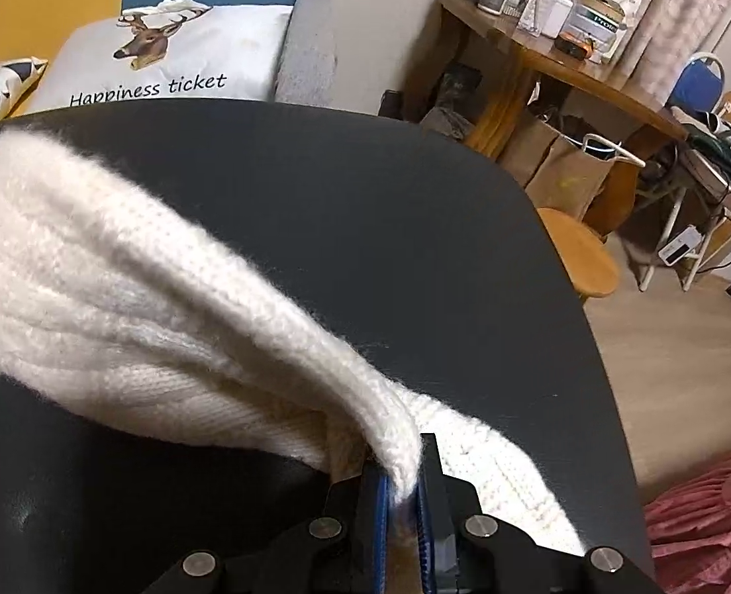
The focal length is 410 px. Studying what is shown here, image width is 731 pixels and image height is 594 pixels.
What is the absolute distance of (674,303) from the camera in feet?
3.869

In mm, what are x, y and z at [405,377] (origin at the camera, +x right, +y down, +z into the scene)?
(18, 36, 179)

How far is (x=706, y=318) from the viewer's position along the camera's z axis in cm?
120.7

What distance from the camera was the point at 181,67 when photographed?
551 mm

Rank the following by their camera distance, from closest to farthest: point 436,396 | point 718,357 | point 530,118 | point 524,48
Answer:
point 436,396, point 524,48, point 530,118, point 718,357

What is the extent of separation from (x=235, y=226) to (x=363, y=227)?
0.073 metres

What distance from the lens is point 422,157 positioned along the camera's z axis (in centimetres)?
30.1

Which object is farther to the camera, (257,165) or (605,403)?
(257,165)

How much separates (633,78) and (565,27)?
345mm

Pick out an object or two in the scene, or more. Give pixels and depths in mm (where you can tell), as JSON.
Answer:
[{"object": "sweater", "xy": [104, 298]}, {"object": "round stool", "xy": [581, 251], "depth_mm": 815}, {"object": "table", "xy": [335, 180], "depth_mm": 259}, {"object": "cluttered wooden desk", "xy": [568, 67], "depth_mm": 633}]

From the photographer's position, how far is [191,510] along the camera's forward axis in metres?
0.123

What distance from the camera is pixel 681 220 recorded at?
1.081 meters

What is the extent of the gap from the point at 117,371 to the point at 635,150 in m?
1.229

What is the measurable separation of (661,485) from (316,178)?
3.366 ft

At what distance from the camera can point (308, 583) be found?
5.8 cm

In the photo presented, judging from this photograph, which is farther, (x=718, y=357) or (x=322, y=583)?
(x=718, y=357)

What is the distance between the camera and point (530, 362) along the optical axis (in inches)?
7.82

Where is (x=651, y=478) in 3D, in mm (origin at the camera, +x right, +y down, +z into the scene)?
(684, 418, 728)
